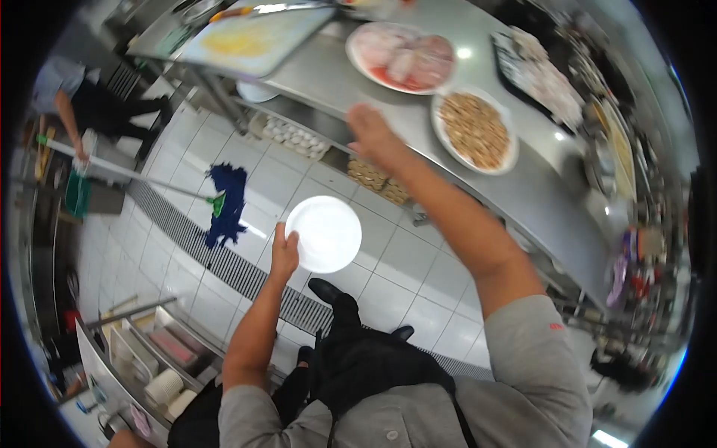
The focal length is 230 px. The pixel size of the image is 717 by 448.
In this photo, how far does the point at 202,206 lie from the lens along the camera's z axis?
1.193 m

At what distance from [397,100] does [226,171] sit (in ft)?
3.918

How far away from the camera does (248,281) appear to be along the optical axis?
120.4cm

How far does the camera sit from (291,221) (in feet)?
1.772

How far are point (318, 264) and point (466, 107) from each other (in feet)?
1.698

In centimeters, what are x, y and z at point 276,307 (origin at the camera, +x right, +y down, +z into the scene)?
(-17.3, 17.6, 44.1)

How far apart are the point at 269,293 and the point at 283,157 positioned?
1049 mm

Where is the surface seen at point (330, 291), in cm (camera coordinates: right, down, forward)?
(-14.8, 36.2, 120.6)

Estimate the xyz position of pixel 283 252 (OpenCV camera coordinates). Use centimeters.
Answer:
(-16.5, 6.3, 48.8)

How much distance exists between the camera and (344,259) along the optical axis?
1.798 ft

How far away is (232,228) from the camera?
1204mm

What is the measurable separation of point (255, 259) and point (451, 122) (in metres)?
1.198

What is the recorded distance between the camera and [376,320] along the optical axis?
4.135ft

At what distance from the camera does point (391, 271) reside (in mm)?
1293

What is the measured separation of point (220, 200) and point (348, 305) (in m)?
0.961

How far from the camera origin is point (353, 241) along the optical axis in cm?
56.1

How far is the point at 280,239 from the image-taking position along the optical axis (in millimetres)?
503
